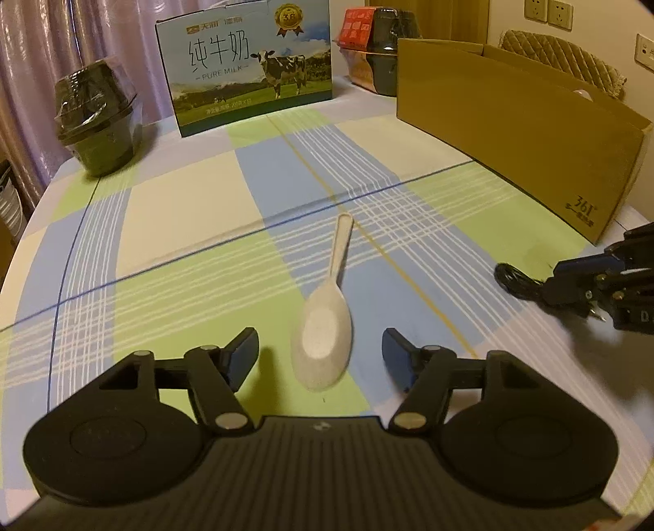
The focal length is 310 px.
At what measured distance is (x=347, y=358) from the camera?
169 mm

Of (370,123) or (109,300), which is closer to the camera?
(109,300)

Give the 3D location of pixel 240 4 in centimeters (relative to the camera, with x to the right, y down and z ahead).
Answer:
(-11.9, -37.5, 31.8)

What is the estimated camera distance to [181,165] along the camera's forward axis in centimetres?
35.7

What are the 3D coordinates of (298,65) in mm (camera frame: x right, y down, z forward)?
(-39, -319, 428)

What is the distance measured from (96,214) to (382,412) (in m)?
0.37

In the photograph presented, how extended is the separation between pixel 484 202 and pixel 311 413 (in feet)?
0.82

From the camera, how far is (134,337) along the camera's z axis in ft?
0.61

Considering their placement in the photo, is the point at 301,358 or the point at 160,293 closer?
the point at 301,358

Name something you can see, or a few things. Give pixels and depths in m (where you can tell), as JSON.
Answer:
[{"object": "white spoon", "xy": [324, 326], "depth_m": 0.169}, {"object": "milk carton box", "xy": [245, 61], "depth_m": 0.388}, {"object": "dark wrapped bowl", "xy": [97, 119], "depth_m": 0.297}, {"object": "cable", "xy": [512, 278]}]

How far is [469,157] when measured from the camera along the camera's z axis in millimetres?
336

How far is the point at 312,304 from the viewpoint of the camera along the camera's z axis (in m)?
0.18

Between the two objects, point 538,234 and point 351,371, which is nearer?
point 351,371

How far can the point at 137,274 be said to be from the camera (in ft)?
0.75

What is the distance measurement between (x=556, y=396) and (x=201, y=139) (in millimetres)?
485

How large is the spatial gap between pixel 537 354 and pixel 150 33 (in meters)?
1.53

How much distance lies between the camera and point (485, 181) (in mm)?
296

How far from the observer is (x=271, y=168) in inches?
12.98
